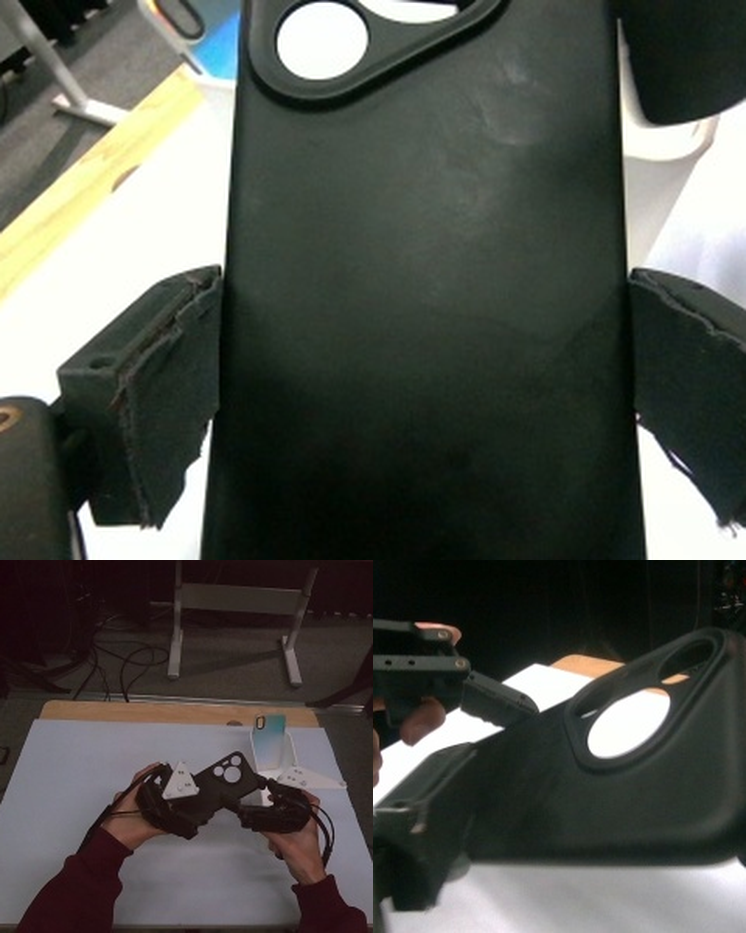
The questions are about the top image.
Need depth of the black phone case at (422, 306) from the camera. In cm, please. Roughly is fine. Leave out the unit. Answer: 10
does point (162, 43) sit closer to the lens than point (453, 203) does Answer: Nope.
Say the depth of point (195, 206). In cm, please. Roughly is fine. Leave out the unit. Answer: 37
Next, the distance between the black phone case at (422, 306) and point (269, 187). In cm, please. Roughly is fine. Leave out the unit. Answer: 4
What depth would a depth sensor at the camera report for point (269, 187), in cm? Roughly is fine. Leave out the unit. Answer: 10
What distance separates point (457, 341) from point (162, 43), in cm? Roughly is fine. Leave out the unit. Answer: 213
